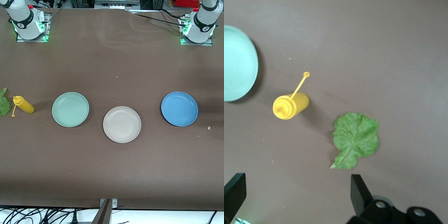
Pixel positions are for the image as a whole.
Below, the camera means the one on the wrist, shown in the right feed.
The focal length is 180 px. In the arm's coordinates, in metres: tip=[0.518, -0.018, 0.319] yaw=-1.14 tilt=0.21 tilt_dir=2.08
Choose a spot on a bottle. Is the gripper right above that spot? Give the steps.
Bottle: at (290, 105)
Where the gripper would land: (332, 119)
Gap right in the picture ≈ -0.063 m
Gap up in the picture ≈ 0.051 m
Picture right, in the arm's axes = (cos(yaw), sin(yaw)) = (cos(-1.14), sin(-1.14)) = (0.418, -0.909)
Picture up, in the arm's axes = (-sin(yaw), cos(yaw)) = (0.909, 0.418)
Move = gap right × picture right + gap up × picture up = -0.063 × (0.418, -0.909) + 0.051 × (0.909, 0.418) = (0.020, 0.079) m
Goal = tip + move = (0.518, -0.018) + (0.020, 0.079) = (0.538, 0.061) m
Length of the move = √(0.020² + 0.079²) = 0.081 m
Lined up (within 0.02 m)? 0.081 ≥ 0.02, so no
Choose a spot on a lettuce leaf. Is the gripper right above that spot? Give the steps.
Lettuce leaf: at (354, 137)
Where the gripper would land: (332, 119)
Gap right in the picture ≈ 0.060 m
Gap up in the picture ≈ -0.045 m
Picture right, in the arm's axes = (cos(yaw), sin(yaw)) = (cos(-1.14), sin(-1.14)) = (0.418, -0.909)
Picture up, in the arm's axes = (-sin(yaw), cos(yaw)) = (0.909, 0.418)
Move = gap right × picture right + gap up × picture up = 0.060 × (0.418, -0.909) + (-0.045) × (0.909, 0.418) = (-0.016, -0.073) m
Goal = tip + move = (0.518, -0.018) + (-0.016, -0.073) = (0.502, -0.091) m
Length of the move = √((-0.016)² + (-0.073)²) = 0.075 m
Lined up (within 0.02 m)? 0.075 ≥ 0.02, so no
